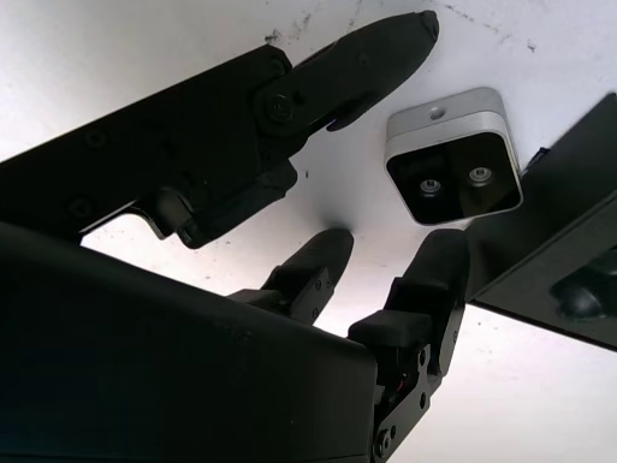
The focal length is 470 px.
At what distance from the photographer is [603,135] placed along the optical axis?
0.145m

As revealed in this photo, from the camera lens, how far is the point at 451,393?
0.403 m

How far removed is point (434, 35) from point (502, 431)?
0.460m

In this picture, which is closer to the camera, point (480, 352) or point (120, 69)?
point (120, 69)

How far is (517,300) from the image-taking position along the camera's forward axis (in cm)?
18.8

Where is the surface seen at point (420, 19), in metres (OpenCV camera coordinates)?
(0.030, -0.057, 0.124)

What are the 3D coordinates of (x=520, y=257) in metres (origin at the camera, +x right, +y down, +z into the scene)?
(0.077, 0.010, 0.168)

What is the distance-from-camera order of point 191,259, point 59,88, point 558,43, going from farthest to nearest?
1. point 191,259
2. point 59,88
3. point 558,43

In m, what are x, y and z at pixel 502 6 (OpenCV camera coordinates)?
(0.057, -0.066, 0.135)

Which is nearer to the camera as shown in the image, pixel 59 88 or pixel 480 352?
pixel 59 88

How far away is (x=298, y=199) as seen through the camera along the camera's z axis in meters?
0.222

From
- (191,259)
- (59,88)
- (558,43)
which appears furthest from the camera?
(191,259)

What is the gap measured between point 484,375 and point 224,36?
310 mm

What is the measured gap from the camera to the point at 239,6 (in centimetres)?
15.0

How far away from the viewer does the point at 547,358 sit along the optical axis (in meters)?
0.314

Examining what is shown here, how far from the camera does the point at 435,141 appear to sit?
0.153 meters

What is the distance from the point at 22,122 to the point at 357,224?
156mm

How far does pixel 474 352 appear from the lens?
0.325 m

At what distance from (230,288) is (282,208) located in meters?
0.094

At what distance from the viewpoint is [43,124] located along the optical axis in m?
0.211

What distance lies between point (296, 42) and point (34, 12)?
3.59 inches

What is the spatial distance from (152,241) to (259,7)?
6.47 inches

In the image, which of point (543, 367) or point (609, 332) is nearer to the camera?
point (609, 332)
